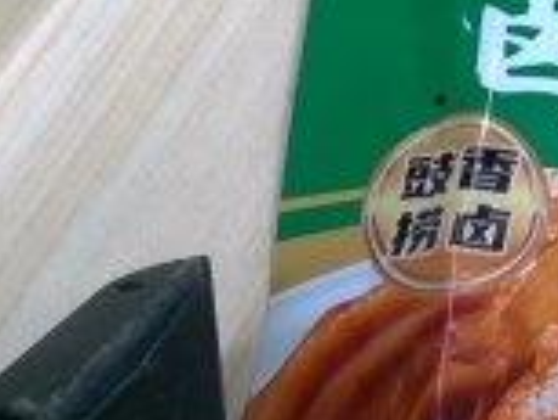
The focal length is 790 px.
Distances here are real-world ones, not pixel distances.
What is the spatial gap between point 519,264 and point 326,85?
0.043 metres

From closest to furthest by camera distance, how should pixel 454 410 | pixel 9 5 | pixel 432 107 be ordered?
pixel 454 410
pixel 432 107
pixel 9 5

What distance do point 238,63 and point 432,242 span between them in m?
0.047

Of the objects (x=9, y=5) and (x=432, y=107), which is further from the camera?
(x=9, y=5)

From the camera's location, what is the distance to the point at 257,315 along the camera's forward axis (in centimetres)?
11.2

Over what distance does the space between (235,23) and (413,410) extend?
72 millimetres

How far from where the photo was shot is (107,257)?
0.119 metres

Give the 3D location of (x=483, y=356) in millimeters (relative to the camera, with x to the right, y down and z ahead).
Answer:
(25, 18, 93)

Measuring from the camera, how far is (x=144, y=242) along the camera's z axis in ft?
0.391

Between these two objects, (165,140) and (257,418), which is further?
(165,140)

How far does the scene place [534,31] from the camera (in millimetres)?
112

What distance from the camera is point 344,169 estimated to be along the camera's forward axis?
114 millimetres

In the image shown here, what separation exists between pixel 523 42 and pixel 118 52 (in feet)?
0.208

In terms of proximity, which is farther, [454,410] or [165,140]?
[165,140]

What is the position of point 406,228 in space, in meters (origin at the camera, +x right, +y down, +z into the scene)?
(0.017, 0.002, 0.105)

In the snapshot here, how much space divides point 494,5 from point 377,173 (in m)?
0.032

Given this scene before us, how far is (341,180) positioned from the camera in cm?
11.3

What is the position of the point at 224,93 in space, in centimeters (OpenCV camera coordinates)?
(-0.8, -1.8, 12.9)

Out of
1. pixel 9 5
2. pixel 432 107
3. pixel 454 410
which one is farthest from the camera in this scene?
pixel 9 5

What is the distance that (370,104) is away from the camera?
0.117m

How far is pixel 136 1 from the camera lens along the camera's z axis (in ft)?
0.455

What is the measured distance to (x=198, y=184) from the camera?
0.122 metres
